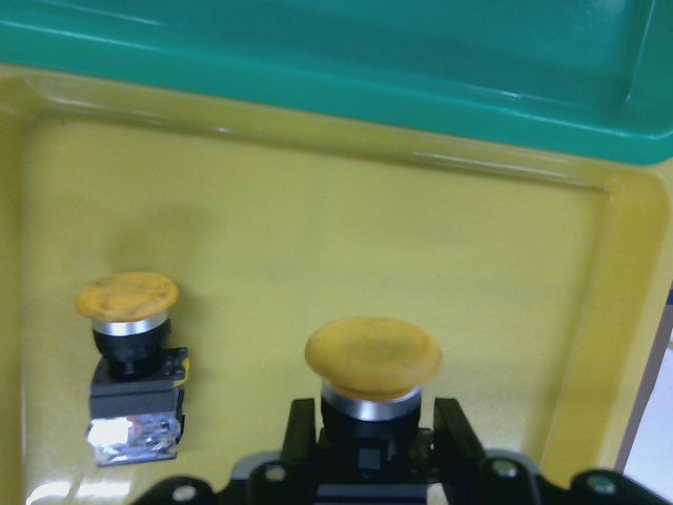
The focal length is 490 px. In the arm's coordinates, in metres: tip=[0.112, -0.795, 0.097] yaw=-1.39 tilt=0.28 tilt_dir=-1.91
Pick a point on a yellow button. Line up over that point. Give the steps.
Yellow button: pixel (372, 358)
Where the gripper would land: (375, 432)
Offset right in the picture ≈ -0.003 m
Offset up in the picture ≈ 0.031 m
Picture right, in the arm's axes = (cos(yaw), sin(yaw)) = (cos(-1.39), sin(-1.39)) = (0.180, -0.984)
Picture up, in the arm's axes = (-sin(yaw), cos(yaw)) = (0.984, 0.180)
Move = offset right · picture right + offset up · picture up = -0.003 · (0.180, -0.984) + 0.031 · (0.984, 0.180) = (0.030, 0.009) m
New position = tip + move = (0.112, -0.795) + (0.030, 0.009) = (0.142, -0.786) m
Distance to move = √(0.030² + 0.009²) = 0.031 m
Lined up before the move (within 0.02 m)? 0.031 ≥ 0.02, so no
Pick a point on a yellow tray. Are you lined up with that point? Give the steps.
Yellow tray: pixel (290, 221)
Where the gripper would land: (375, 432)
Offset right in the picture ≈ -0.013 m
Offset up in the picture ≈ 0.056 m
Picture right, in the arm's axes = (cos(yaw), sin(yaw)) = (cos(-1.39), sin(-1.39)) = (0.180, -0.984)
Picture up, in the arm's axes = (-sin(yaw), cos(yaw)) = (0.984, 0.180)
Move = offset right · picture right + offset up · picture up = -0.013 · (0.180, -0.984) + 0.056 · (0.984, 0.180) = (0.053, 0.023) m
New position = tip + move = (0.112, -0.795) + (0.053, 0.023) = (0.165, -0.772) m
Distance to move = √(0.053² + 0.023²) = 0.058 m
Lined up (within 0.02 m)? 0.058 ≥ 0.02, so no
